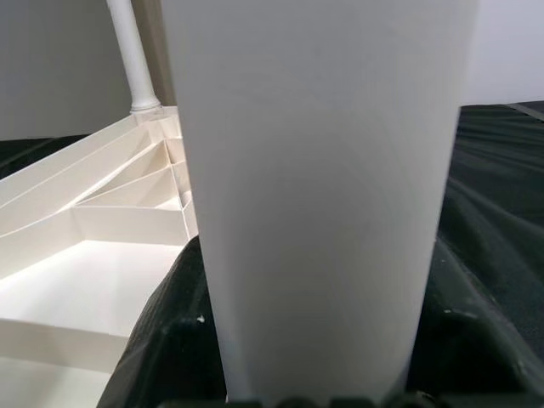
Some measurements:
Input: The surface at (501,224) from the surface at (509,104), distance?
a: 1.56 metres
b: 0.76 metres
c: 0.18 metres
d: 0.37 metres
Output: d: 0.37 metres
Input: the surface at (222,328) vs the surface at (501,224), which is further away
a: the surface at (501,224)
b: the surface at (222,328)
Output: a: the surface at (501,224)
Input: the surface at (509,104) further than 0.8 metres from cam
a: No
b: Yes
Output: a: No
Input: How far away from the viewer does the surface at (135,338) sit?
a: 0.12 metres
b: 0.08 metres
c: 0.06 metres
Output: c: 0.06 metres
Input: Estimate the distance from the camera to the surface at (274,392).
a: 0.03 metres
b: 0.06 metres
Output: b: 0.06 metres
Input: Quick one: depth of the surface at (490,273)?
a: 0.21 metres
b: 0.05 metres
c: 0.10 metres
d: 0.43 metres
Output: a: 0.21 metres
Input: Give the 3D distance separating the surface at (274,392) and the surface at (490,273).
a: 0.20 metres
b: 0.09 metres
Output: a: 0.20 metres
Input: How much distance separates the camera from the surface at (493,188)?
a: 0.58 metres
b: 0.32 metres
c: 0.18 metres
d: 0.10 metres
Output: b: 0.32 metres
